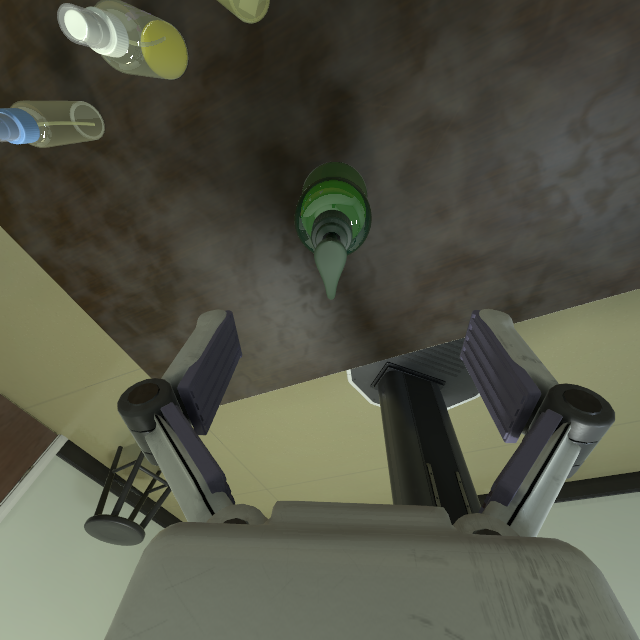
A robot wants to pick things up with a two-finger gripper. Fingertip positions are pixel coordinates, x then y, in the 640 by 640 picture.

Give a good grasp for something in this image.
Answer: [[302, 255], [359, 256]]

